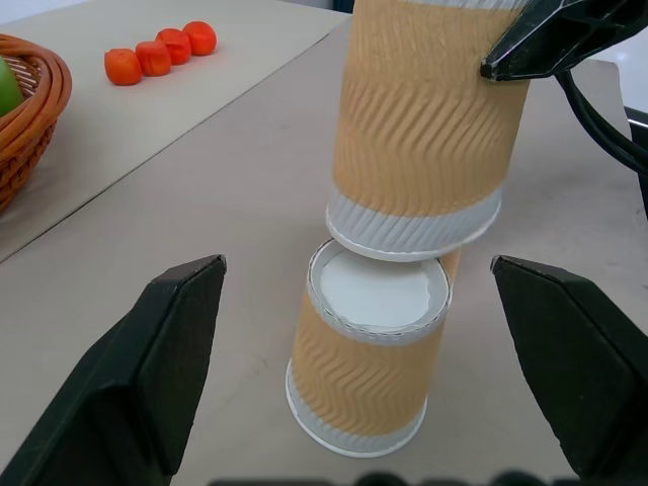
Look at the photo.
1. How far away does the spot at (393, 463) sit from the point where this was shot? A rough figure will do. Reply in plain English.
The distance between the lens and the spot at (393, 463) is 7 inches.
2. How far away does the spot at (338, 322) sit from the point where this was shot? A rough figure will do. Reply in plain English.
The distance between the lens and the spot at (338, 322) is 6 inches.
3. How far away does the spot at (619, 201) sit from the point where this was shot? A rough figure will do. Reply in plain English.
The distance between the lens and the spot at (619, 201) is 13 inches.
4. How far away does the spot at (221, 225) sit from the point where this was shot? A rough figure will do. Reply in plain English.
The distance between the lens and the spot at (221, 225) is 11 inches.
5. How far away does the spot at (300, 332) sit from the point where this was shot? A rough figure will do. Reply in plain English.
The distance between the lens and the spot at (300, 332) is 7 inches.
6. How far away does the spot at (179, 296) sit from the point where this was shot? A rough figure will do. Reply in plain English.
The distance between the lens and the spot at (179, 296) is 3 inches.
